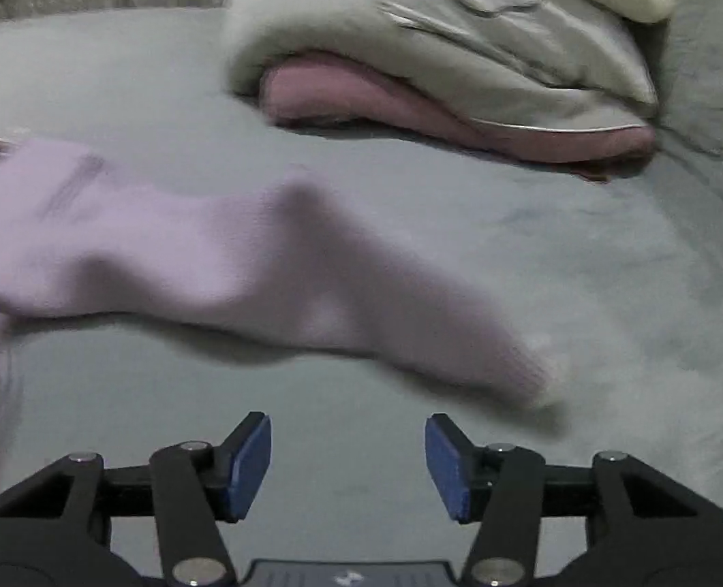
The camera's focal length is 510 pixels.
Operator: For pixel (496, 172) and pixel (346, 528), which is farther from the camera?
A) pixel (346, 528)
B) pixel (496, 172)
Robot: B
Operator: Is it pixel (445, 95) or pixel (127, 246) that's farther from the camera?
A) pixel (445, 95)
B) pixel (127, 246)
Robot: A
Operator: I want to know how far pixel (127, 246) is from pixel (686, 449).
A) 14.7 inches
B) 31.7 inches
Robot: A
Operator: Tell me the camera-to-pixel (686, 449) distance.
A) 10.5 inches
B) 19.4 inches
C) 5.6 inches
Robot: A
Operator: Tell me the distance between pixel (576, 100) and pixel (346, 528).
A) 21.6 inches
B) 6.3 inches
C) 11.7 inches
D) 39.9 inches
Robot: A
